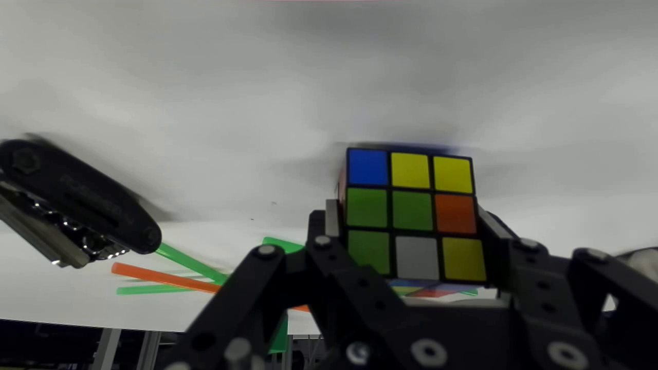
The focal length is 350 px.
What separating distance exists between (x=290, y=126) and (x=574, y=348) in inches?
4.44

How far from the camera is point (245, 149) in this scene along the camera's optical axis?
158 millimetres

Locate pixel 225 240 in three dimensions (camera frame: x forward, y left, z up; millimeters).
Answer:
(254, 71, -41)

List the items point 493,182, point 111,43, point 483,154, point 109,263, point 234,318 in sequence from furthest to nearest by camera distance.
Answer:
1. point 109,263
2. point 493,182
3. point 483,154
4. point 111,43
5. point 234,318

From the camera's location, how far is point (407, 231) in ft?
0.468

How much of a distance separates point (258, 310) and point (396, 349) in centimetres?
4.3

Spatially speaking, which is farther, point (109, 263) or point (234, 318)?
point (109, 263)

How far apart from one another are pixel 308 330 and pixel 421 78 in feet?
1.951

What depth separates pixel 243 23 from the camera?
0.104 metres

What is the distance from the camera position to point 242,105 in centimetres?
13.4

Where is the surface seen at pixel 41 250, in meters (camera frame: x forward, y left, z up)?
(0.167, 0.134, -0.031)

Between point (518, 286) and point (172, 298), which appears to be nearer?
point (518, 286)

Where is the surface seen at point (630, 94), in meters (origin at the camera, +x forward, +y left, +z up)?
(0.129, -0.113, 0.033)

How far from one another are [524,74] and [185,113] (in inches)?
4.89

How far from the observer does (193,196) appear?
0.197 metres

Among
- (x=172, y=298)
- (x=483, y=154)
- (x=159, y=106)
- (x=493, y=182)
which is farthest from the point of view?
(x=172, y=298)

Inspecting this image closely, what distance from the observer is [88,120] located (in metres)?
0.141

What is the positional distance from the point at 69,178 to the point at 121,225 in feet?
0.110

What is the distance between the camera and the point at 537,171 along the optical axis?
6.88 inches

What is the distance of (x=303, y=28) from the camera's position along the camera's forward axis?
10.5cm

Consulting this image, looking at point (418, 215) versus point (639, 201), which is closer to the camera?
point (418, 215)

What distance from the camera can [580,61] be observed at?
11.7cm

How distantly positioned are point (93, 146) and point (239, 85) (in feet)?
0.267
